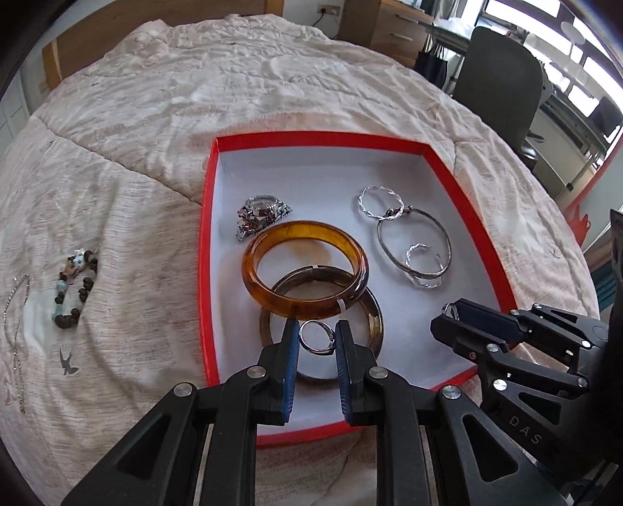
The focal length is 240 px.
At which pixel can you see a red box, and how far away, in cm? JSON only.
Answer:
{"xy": [206, 248], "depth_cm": 12.1}

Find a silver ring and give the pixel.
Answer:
[315, 338]

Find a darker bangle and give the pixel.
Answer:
(373, 311)

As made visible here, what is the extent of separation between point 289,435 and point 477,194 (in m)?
0.278

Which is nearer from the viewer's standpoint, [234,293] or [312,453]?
[312,453]

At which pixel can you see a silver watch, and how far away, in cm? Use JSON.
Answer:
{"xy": [261, 216], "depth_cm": 15.9}

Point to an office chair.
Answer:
(502, 85)

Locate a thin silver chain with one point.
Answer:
(6, 306)

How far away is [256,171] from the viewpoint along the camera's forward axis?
0.191m

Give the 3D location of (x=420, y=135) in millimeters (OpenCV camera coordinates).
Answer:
(129, -160, 246)

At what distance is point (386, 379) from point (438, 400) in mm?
20

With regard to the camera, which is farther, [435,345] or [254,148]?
[254,148]

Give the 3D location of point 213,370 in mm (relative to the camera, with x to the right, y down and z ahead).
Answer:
(-47, 48, 94)

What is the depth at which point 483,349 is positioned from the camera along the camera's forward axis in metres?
0.100

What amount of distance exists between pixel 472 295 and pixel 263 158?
0.689ft

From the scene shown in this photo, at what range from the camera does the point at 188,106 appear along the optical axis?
0.783 feet

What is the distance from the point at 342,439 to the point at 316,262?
0.373 ft

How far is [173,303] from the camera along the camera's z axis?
0.420 feet

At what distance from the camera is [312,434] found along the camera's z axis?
0.288ft

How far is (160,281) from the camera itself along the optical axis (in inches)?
5.20

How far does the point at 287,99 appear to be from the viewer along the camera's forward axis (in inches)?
9.65

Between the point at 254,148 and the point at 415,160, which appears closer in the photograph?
the point at 254,148

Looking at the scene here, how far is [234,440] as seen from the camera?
0.047m
